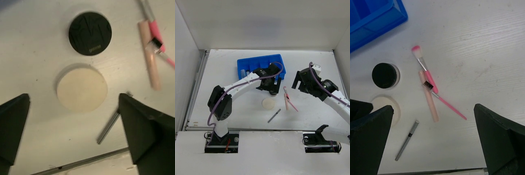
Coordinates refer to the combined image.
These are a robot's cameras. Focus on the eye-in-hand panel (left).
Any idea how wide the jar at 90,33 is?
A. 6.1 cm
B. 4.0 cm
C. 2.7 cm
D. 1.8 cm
A.
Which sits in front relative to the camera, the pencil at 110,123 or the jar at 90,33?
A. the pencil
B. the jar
B.
